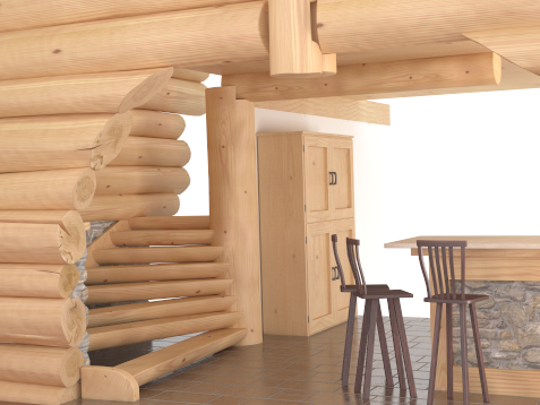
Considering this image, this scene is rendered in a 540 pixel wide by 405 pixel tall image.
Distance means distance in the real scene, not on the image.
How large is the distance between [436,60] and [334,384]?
3501 mm

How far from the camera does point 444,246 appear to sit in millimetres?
7928

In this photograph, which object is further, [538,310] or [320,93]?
[320,93]

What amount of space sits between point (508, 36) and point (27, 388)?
4.80 metres

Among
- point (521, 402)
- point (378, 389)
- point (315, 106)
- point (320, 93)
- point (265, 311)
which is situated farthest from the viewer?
point (315, 106)

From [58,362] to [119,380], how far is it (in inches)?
21.2

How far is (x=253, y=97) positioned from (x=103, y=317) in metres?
3.05

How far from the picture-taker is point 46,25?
8.41 m

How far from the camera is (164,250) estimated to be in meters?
11.2

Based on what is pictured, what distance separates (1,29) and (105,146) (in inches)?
56.4

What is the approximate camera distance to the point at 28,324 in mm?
8335

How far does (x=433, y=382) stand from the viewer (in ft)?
26.6

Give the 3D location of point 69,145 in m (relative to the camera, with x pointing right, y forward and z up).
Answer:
(-1.67, 8.27, 0.48)

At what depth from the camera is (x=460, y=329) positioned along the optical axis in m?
8.03

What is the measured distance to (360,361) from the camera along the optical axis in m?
8.70

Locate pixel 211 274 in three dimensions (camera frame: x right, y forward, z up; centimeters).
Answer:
(-66, 1123, -80)

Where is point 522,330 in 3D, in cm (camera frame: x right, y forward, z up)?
(206, 850, -105)

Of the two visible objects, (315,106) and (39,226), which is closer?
(39,226)

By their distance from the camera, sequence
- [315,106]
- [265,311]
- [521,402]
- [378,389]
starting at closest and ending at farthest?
[521,402] < [378,389] < [265,311] < [315,106]

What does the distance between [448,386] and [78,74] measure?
3992mm

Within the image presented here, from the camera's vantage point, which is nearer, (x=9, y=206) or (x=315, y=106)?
(x=9, y=206)

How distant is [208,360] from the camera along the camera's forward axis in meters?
10.3

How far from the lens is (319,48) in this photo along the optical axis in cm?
742
